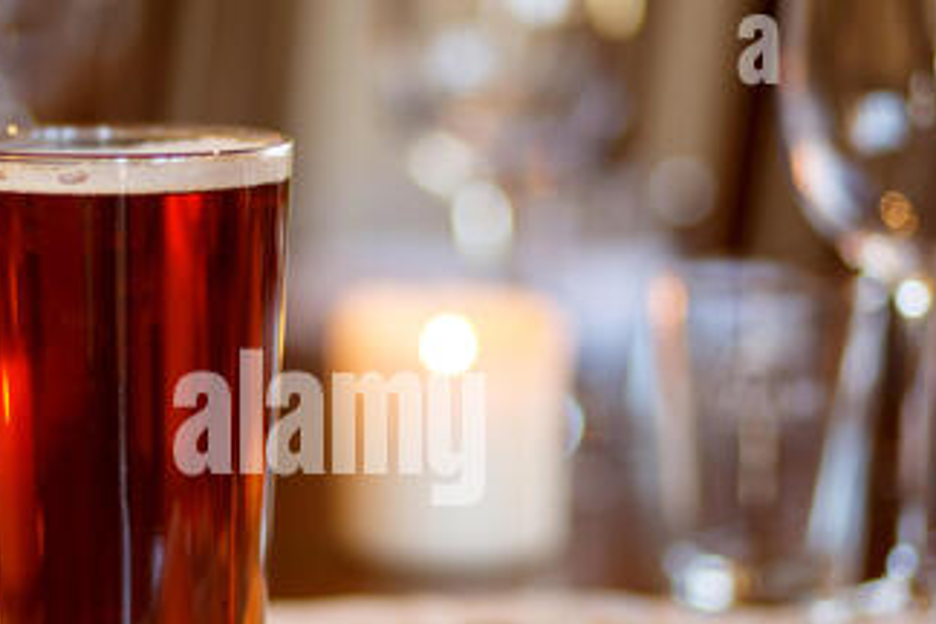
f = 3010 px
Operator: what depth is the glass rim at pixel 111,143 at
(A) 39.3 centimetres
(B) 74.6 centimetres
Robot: (B) 74.6 centimetres
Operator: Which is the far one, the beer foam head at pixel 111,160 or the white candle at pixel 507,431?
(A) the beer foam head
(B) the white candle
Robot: (B) the white candle
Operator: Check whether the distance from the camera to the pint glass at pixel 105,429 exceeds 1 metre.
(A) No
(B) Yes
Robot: (A) No
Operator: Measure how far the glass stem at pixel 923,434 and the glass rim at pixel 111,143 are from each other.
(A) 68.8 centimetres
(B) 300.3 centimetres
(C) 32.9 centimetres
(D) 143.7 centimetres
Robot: (C) 32.9 centimetres
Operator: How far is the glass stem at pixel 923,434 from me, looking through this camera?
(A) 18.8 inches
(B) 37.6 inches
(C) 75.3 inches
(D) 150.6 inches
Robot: (B) 37.6 inches
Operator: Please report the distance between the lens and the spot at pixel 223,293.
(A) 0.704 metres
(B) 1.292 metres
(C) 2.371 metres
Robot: (A) 0.704 metres
